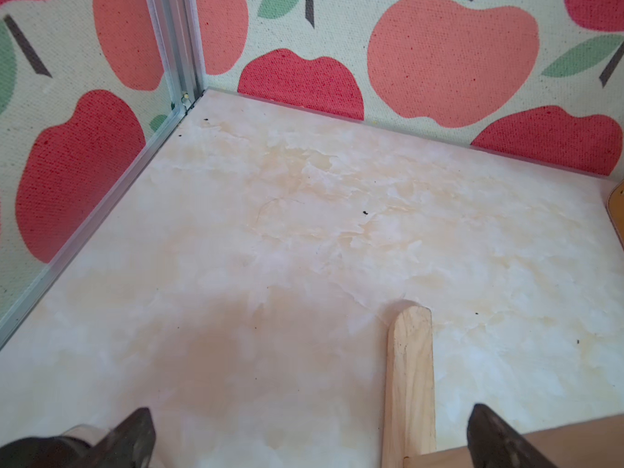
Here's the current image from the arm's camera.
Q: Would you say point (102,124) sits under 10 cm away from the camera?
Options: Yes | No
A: No
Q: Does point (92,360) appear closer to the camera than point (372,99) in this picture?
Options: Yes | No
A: Yes
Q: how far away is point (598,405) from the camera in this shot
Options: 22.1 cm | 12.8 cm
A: 22.1 cm
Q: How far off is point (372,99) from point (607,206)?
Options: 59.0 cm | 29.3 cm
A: 29.3 cm
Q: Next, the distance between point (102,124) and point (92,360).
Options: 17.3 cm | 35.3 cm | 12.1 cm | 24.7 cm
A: 24.7 cm
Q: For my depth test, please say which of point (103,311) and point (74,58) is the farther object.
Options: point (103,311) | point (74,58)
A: point (74,58)
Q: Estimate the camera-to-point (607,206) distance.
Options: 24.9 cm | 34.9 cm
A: 34.9 cm
